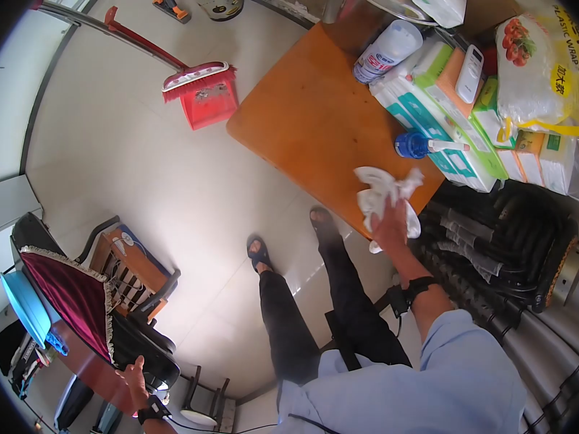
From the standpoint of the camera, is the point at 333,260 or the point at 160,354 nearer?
the point at 160,354

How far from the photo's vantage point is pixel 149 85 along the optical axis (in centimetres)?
88.6

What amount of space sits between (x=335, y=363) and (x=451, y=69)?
65.1 centimetres

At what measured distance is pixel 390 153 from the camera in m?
0.526

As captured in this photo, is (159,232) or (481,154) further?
(159,232)

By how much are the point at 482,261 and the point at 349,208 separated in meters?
0.412

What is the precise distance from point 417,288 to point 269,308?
557mm

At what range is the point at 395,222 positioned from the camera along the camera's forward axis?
541 mm

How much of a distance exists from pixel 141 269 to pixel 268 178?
80.6 centimetres

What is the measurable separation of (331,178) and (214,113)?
674mm

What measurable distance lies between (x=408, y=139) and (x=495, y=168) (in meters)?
0.232

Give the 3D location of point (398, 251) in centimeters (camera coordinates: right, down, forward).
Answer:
(26.3, 8.4, 48.8)

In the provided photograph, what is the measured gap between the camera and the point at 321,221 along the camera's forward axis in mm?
1003

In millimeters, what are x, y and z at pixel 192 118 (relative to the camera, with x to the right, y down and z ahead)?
(-459, -462, 896)

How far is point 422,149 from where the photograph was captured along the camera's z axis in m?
0.428

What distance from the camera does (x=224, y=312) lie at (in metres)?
1.235

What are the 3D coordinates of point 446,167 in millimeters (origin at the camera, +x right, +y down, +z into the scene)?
(430, -137, 488)

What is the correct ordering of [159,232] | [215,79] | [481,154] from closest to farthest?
[481,154] < [215,79] < [159,232]

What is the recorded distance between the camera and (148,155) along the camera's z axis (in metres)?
0.949

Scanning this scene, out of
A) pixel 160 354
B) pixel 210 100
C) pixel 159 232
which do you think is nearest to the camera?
pixel 160 354

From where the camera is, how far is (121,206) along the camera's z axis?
1064 millimetres

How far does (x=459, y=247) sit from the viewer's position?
55.0 centimetres

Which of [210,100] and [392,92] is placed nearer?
[392,92]
